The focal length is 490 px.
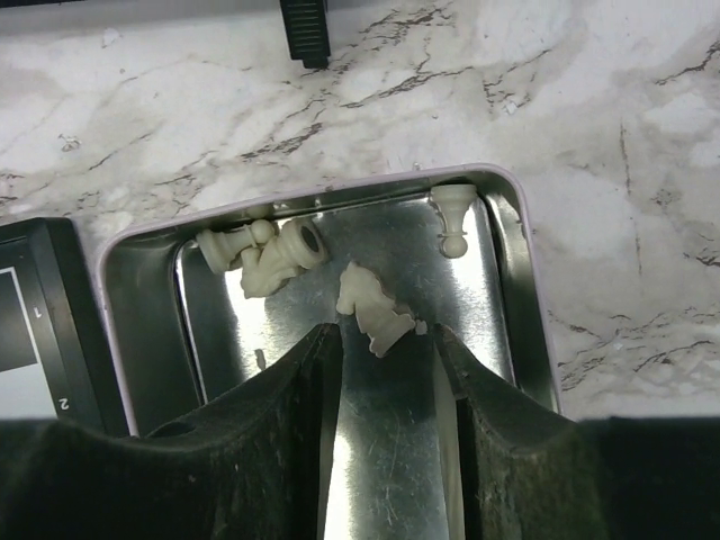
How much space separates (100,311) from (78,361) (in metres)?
0.020

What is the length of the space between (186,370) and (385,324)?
74 mm

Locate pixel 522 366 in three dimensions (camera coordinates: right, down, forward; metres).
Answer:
(0.057, 0.033, 0.165)

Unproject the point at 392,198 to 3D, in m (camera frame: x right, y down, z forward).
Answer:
(0.012, -0.025, 0.173)

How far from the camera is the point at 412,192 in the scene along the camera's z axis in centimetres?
17.1

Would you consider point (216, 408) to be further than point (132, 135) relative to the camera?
No

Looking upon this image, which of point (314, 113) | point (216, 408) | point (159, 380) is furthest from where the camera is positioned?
point (314, 113)

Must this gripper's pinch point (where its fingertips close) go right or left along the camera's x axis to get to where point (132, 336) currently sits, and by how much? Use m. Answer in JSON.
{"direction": "left", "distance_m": 0.071}

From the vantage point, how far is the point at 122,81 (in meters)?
0.180

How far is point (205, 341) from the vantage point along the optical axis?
180 millimetres

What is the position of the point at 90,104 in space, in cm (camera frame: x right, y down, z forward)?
(-9.5, -5.9, 18.2)

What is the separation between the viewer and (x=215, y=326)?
180 mm

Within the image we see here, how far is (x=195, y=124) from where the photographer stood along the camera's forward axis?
0.588 feet

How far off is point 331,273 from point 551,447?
0.457 feet

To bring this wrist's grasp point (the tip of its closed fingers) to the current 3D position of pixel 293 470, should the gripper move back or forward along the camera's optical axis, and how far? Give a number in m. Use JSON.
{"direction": "back", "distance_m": 0.060}

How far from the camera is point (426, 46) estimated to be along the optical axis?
0.565ft

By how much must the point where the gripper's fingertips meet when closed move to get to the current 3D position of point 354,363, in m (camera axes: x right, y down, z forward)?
(-0.009, 0.014, 0.028)

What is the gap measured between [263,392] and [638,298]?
0.143 metres

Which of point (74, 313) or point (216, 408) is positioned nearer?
point (216, 408)

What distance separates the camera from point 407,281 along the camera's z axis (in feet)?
0.572

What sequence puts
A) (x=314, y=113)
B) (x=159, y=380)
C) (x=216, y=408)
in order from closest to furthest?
(x=216, y=408)
(x=159, y=380)
(x=314, y=113)

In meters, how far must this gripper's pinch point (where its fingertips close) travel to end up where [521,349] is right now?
0.051

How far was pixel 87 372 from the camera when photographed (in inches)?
6.73

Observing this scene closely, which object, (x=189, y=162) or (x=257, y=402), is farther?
(x=189, y=162)

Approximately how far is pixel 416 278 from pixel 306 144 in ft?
0.203

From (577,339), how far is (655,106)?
8.9 cm

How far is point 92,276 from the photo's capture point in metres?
0.184
